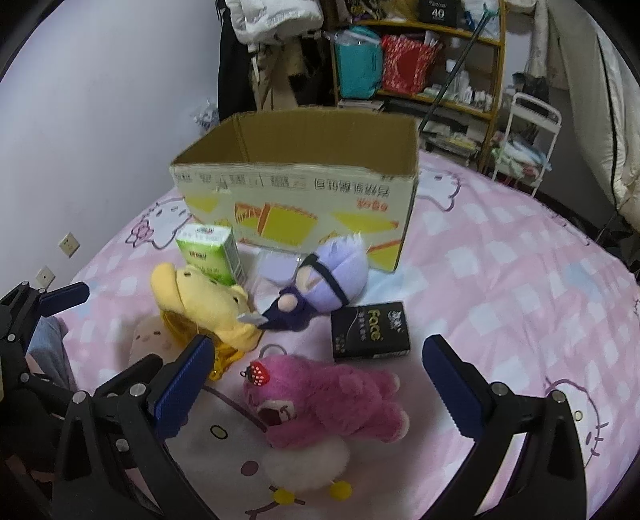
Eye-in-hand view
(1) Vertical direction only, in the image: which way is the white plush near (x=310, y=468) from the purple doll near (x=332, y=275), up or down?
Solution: down
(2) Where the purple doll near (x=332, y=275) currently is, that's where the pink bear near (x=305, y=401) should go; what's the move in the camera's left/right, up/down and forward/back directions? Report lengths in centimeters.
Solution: right 1.8, up 7.9, forward 3.6
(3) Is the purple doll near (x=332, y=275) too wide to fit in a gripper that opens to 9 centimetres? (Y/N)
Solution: N
